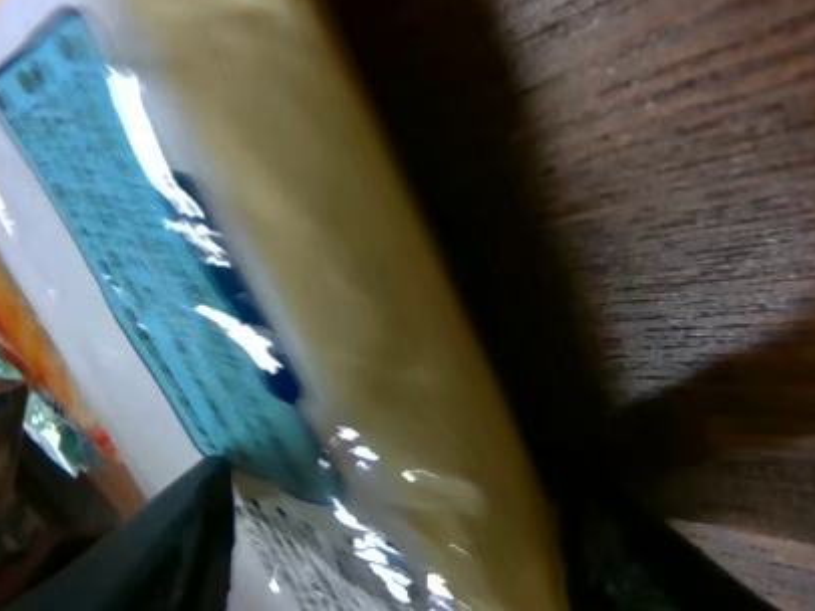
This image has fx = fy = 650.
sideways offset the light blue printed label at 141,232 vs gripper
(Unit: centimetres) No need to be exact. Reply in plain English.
Probably 3 cm to the left.

